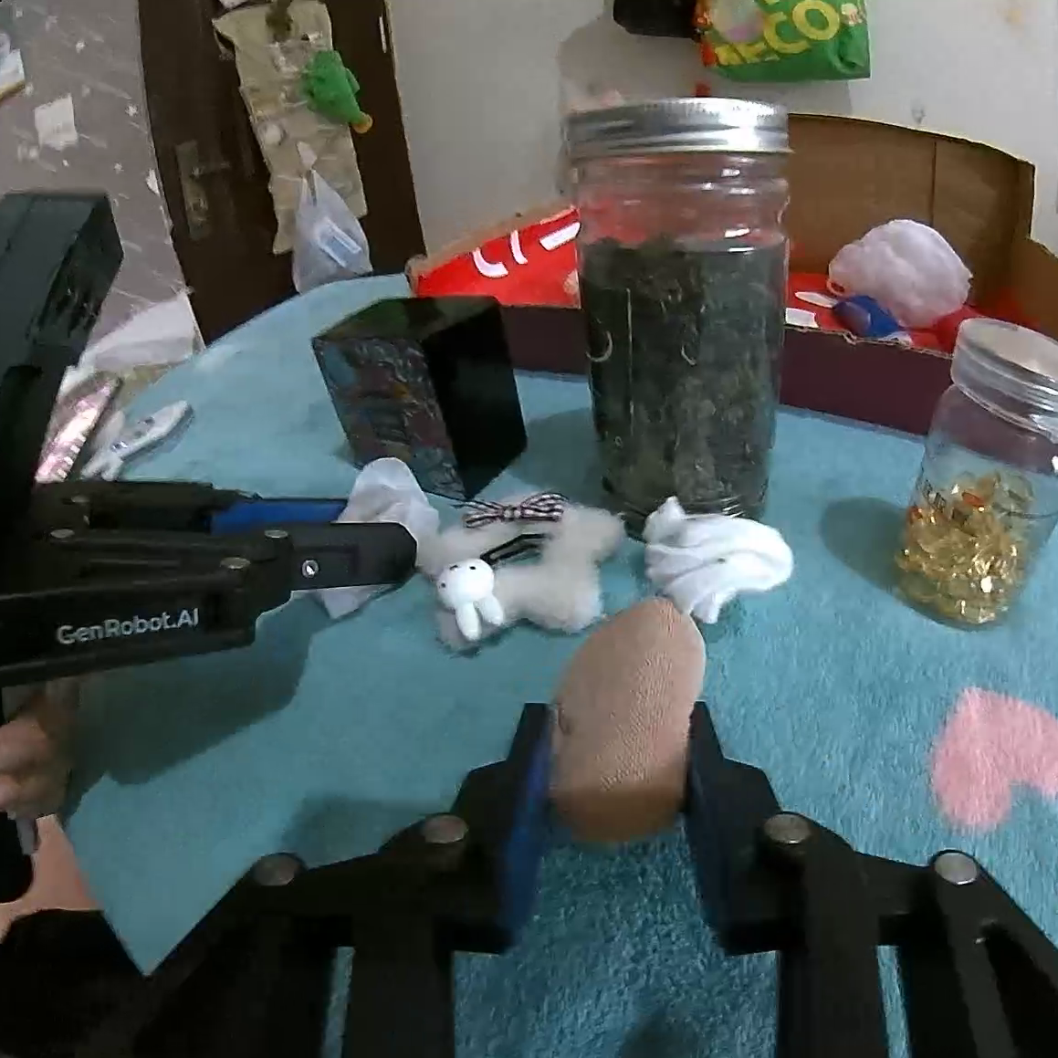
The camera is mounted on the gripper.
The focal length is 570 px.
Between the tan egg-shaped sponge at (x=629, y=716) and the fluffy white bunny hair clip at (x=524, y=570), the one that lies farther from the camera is the fluffy white bunny hair clip.
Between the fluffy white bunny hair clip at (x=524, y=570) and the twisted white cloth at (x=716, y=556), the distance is 2.1 inches.
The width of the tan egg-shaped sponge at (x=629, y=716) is 1.1 inches.
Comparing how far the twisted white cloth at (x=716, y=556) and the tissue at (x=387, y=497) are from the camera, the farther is the tissue.
